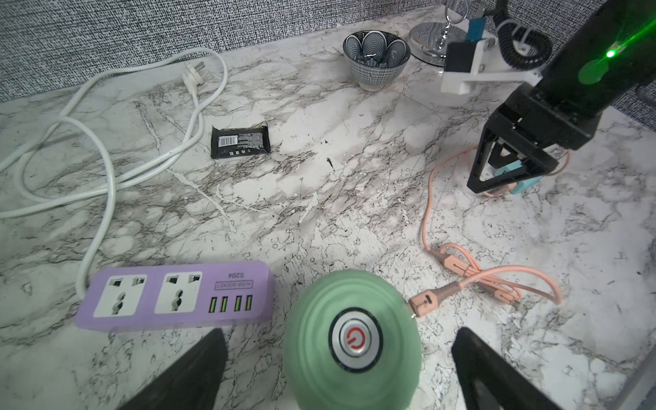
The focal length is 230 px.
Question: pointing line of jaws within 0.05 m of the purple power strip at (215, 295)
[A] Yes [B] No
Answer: B

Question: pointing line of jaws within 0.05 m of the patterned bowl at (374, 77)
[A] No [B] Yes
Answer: A

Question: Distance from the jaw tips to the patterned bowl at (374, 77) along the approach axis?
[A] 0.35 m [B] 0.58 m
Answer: A

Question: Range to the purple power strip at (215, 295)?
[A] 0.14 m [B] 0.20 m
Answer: B

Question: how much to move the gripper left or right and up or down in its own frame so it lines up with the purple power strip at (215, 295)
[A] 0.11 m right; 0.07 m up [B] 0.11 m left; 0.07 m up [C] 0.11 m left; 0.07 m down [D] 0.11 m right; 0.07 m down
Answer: C

